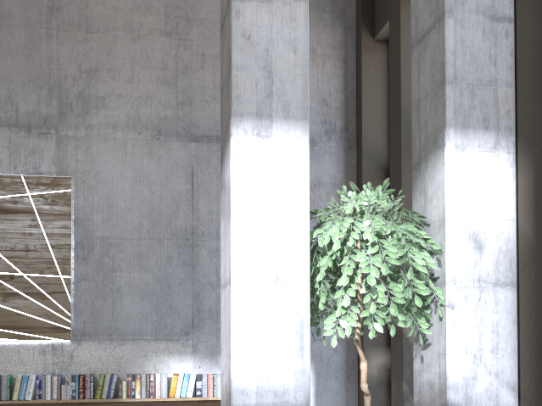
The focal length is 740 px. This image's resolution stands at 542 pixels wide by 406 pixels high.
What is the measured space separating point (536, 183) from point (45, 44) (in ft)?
16.1

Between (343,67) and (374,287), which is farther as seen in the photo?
(343,67)

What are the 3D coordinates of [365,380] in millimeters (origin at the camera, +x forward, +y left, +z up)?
(3977, -517, -965)

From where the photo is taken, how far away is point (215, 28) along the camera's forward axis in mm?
7560

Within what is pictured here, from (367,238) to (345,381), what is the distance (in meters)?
3.73

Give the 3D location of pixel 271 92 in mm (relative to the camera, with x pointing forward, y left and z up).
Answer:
(3931, -5, 550)

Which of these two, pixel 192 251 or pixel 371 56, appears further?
pixel 371 56

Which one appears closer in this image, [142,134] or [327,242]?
[327,242]

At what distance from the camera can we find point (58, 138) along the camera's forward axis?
23.3ft

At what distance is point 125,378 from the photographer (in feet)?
22.3

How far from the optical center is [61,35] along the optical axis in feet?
23.9

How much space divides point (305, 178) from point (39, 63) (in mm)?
4203

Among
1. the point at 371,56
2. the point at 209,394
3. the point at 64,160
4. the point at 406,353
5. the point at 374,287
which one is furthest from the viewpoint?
the point at 371,56

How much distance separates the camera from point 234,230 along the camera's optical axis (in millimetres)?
3768

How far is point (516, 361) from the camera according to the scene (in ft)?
12.8

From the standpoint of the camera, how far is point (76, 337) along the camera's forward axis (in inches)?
267

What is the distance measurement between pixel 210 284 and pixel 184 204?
2.62 feet

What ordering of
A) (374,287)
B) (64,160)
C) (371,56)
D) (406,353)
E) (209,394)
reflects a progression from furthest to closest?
1. (371,56)
2. (64,160)
3. (209,394)
4. (406,353)
5. (374,287)

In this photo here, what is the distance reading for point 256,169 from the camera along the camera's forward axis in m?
3.85

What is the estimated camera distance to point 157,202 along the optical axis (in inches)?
281

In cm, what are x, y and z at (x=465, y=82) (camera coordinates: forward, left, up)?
(413, -104, 63)

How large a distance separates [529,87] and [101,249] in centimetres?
422

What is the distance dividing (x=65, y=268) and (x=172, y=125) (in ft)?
5.54
